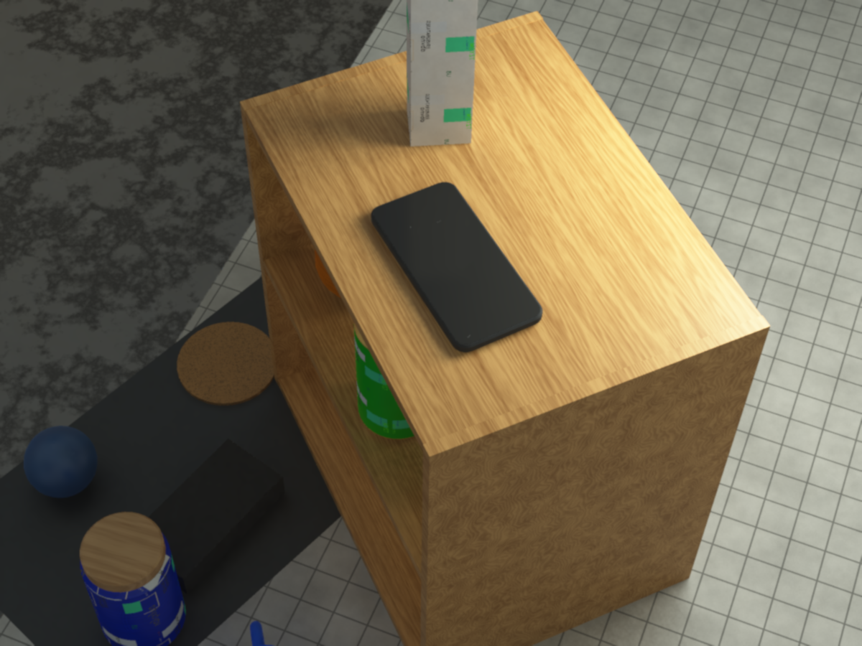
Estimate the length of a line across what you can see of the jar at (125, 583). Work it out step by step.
Physical size ≈ 7.3 cm
Edges: (88, 593), (175, 570)
Size in the image = sqrt((175 - 88)^2 + (593 - 570)^2) = 90 px
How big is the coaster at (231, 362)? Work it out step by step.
Physical size ≈ 9.4 cm
Edges: (177, 369), (271, 358)
Size in the image = sqrt((271 - 177)^2 + (369 - 358)^2) = 95 px
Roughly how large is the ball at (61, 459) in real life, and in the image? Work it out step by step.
Physical size ≈ 6.5 cm
Edges: (34, 487), (86, 435)
Size in the image = sqrt((86 - 34)^2 + (487 - 435)^2) = 74 px
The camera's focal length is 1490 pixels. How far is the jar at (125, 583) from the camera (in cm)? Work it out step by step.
Depth = focal length * physical size / size in the image = 1490 * 7.3 / 90 = 120.9 cm
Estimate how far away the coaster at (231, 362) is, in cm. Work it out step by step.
Depth = focal length * physical size / size in the image = 1490 * 9.4 / 95 = 147.4 cm
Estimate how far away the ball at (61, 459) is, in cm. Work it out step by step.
Depth = focal length * physical size / size in the image = 1490 * 6.5 / 74 = 130.9 cm
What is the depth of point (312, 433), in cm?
143.8
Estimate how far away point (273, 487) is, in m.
1.382
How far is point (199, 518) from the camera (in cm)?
135.9
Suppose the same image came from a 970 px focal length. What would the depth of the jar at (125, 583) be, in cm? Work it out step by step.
Depth = focal length * physical size / size in the image = 970 * 7.3 / 90 = 78.7 cm
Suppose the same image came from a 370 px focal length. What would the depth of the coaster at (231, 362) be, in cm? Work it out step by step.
Depth = focal length * physical size / size in the image = 370 * 9.4 / 95 = 36.6 cm
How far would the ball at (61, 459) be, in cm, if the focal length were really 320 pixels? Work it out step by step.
Depth = focal length * physical size / size in the image = 320 * 6.5 / 74 = 28.1 cm
